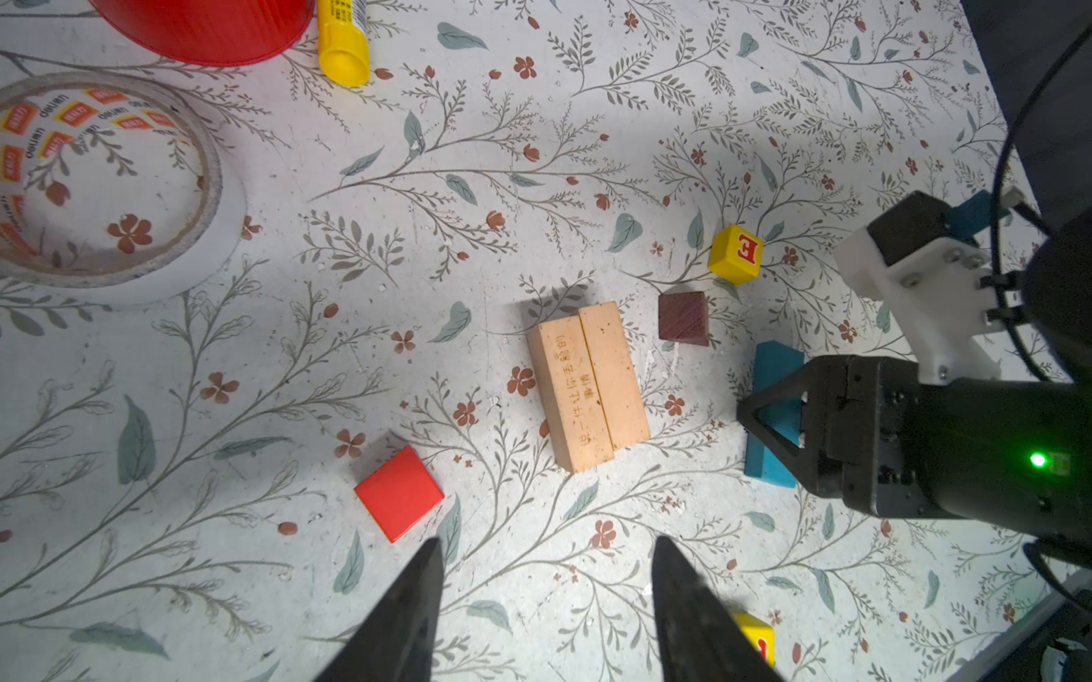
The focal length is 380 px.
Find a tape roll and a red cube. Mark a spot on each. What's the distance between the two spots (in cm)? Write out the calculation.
Tape roll: pixel (123, 200), depth ~ 18.1 cm
Red cube: pixel (400, 493), depth ~ 18.2 cm
Offset in the image plane ~ 18.4 cm
Depth offset = 18.2 - 18.1 = 0.1 cm
Distance = sqrt(offset in the image plane**2 + depth offset**2) = sqrt(18.4**2 + 0.1**2) = 18.4 cm
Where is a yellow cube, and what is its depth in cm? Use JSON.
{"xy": [737, 247], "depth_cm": 26.8}
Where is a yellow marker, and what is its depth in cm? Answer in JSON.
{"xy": [343, 44], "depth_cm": 20.3}
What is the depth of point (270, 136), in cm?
20.5
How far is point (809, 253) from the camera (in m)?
0.318
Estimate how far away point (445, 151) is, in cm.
23.5
